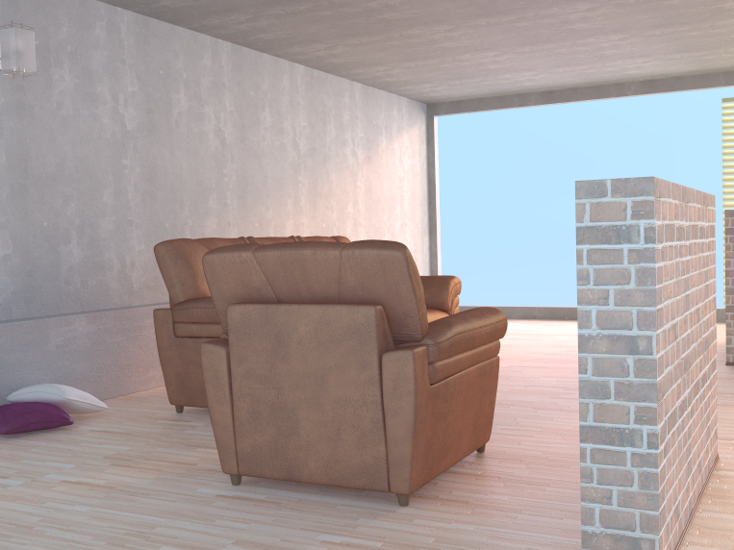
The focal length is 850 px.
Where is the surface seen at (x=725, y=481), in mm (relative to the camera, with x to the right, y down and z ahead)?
(1313, 755, 3092)

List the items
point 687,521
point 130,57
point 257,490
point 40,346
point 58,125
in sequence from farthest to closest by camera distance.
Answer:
point 130,57
point 58,125
point 40,346
point 257,490
point 687,521

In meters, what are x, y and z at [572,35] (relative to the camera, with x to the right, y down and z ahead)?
(1.60, -1.87, 6.62)

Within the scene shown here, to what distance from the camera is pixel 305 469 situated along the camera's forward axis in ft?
10.0

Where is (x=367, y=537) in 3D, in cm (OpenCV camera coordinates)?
(0, 81, 264)

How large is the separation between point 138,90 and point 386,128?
12.0 ft

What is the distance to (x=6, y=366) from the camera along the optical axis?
4567mm

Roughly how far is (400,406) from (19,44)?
3.18 metres

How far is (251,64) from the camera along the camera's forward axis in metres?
6.83

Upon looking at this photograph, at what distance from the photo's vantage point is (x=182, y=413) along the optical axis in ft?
15.4

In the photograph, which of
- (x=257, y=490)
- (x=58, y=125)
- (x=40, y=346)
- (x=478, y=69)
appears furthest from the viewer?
(x=478, y=69)

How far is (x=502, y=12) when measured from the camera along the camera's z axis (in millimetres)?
5897

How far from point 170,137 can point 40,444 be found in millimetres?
2622

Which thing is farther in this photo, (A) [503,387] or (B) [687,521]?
(A) [503,387]

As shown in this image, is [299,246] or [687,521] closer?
[687,521]

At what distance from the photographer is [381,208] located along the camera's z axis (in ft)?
28.9

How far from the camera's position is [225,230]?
21.4 feet

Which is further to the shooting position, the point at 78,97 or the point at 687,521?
the point at 78,97

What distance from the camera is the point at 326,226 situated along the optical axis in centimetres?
784

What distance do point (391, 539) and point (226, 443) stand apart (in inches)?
34.1

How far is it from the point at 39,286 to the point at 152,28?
199 centimetres

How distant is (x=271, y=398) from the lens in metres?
3.08

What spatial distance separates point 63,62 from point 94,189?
0.78 m
